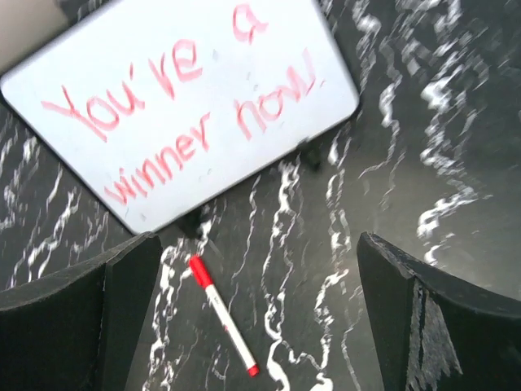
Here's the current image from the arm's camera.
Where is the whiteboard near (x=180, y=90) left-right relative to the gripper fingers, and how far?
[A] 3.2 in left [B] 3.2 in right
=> [A]
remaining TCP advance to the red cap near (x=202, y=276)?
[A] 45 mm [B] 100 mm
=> [B]
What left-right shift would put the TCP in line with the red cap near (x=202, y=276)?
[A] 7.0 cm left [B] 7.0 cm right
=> [A]
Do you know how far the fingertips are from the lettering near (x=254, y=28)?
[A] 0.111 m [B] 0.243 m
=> [B]
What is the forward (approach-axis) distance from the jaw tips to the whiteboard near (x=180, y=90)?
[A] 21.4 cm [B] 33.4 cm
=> [A]
